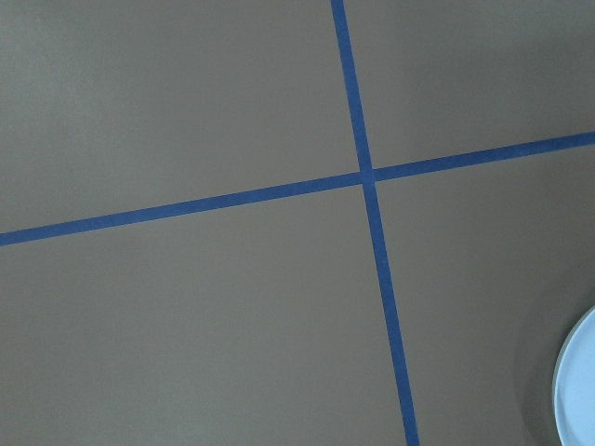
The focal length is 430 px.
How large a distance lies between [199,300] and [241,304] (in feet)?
0.114

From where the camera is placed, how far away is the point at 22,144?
1.193 feet

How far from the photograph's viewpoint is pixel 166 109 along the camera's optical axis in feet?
1.169

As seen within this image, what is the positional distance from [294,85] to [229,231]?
0.131 m

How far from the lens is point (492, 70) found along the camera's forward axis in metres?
0.342

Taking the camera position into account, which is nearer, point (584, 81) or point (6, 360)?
point (584, 81)

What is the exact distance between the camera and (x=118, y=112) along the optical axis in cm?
35.9

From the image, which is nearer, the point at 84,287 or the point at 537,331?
the point at 537,331

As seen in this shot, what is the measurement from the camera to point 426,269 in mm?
343

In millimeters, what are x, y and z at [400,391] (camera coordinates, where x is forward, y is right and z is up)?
(344, 82, -133)

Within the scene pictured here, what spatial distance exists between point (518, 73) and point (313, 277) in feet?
0.751

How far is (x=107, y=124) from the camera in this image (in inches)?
14.15

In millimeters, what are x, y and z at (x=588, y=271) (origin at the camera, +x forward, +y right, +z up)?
(335, 227, -37)

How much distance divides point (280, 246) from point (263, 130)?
0.314 ft

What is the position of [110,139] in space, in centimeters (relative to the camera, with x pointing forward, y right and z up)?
(35.9, -15.6, 7.1)

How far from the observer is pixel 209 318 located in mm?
353

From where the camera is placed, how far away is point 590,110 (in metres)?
0.337

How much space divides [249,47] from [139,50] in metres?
0.092

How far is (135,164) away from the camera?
35.8 cm

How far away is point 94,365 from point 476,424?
0.313 meters
